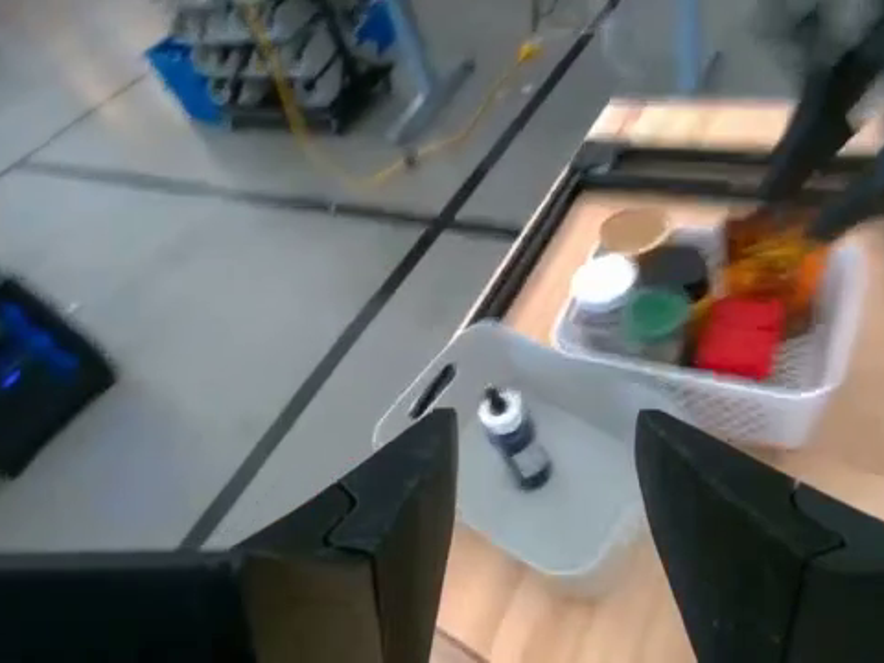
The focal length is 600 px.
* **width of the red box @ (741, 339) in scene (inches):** 2
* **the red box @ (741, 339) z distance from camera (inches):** 16
